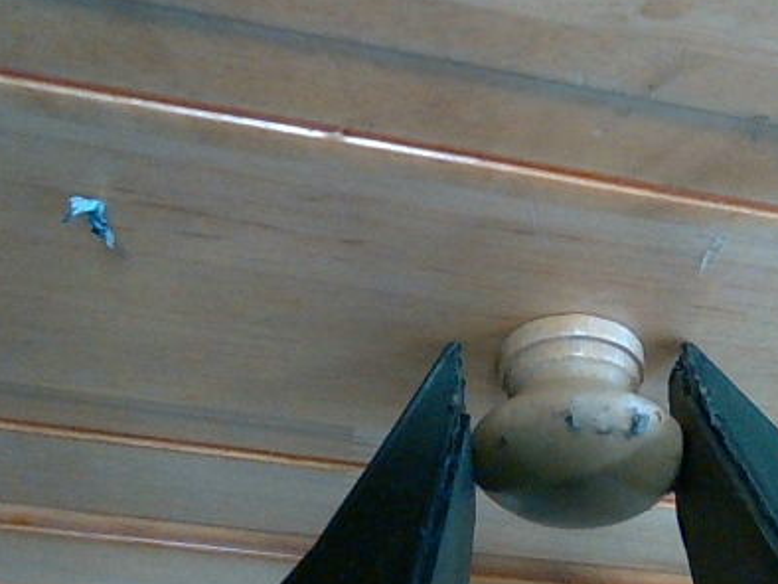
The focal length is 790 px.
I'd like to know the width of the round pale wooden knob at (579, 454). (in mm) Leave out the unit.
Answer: 20
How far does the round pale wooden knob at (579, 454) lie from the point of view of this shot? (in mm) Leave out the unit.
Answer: 83
